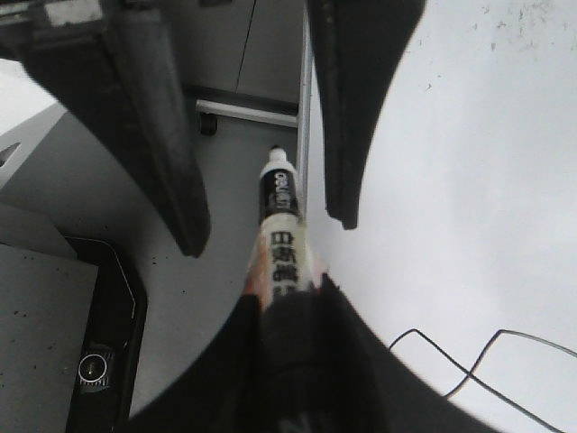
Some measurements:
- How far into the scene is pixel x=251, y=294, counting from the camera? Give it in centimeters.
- Close to 11.3 centimeters.
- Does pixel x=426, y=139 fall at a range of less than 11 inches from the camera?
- No.
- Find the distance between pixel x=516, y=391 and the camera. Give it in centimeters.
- 29.8 centimeters from the camera.
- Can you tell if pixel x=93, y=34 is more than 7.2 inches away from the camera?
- No.
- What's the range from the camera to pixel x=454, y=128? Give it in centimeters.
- Roughly 38.6 centimeters from the viewpoint.
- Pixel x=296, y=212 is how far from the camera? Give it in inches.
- Pixel x=296, y=212 sits about 5.6 inches away.
